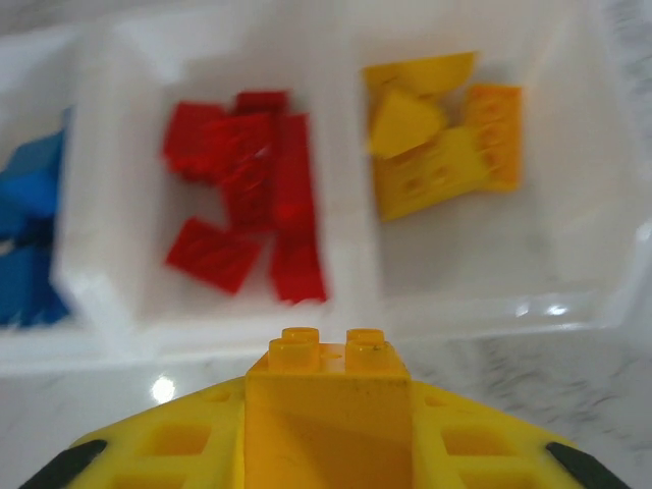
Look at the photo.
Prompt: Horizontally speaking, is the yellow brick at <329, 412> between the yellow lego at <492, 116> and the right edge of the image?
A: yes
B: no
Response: B

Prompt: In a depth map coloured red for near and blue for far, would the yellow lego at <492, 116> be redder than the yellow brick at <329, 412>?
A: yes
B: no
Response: B

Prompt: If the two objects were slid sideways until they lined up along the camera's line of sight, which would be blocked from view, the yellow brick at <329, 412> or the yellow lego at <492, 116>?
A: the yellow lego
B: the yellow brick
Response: A

